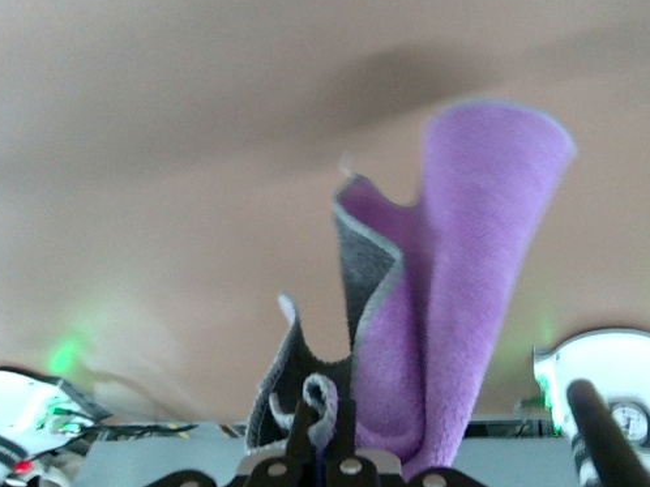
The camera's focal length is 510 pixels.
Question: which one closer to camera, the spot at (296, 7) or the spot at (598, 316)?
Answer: The spot at (296, 7)

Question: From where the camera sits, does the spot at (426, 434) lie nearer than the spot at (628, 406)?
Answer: Yes

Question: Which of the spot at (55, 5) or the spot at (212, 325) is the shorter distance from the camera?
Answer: The spot at (55, 5)

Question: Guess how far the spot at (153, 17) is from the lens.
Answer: 42.6 cm

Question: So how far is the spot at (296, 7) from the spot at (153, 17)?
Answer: 12.5 cm

